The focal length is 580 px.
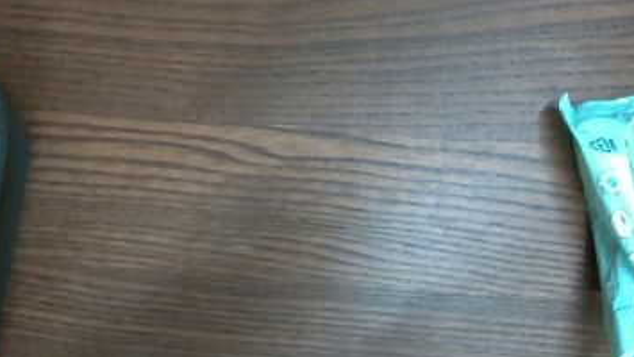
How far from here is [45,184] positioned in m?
0.285

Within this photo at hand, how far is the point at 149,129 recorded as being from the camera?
28.5 centimetres

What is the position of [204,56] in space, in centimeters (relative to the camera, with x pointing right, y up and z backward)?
(-5.4, 5.9, -28.9)

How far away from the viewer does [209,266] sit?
27.4 centimetres

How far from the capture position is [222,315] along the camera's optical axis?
0.889ft

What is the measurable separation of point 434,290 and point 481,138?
0.076m

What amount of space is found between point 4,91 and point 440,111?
21.1 cm

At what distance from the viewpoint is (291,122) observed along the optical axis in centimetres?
28.1

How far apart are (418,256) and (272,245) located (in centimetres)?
6.9

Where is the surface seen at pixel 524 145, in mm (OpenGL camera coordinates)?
(100, 16, -273)

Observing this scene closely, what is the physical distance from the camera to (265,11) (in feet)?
0.952

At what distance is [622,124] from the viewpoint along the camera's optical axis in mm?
247

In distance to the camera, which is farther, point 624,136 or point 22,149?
point 22,149

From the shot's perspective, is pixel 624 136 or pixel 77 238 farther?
pixel 77 238

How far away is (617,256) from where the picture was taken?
23.7 centimetres

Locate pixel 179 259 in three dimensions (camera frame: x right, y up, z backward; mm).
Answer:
(-64, -38, -276)

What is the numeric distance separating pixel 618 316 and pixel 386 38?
0.539 feet

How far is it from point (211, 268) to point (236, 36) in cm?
11.3

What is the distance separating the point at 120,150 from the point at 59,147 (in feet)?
0.097

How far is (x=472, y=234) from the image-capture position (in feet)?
0.882
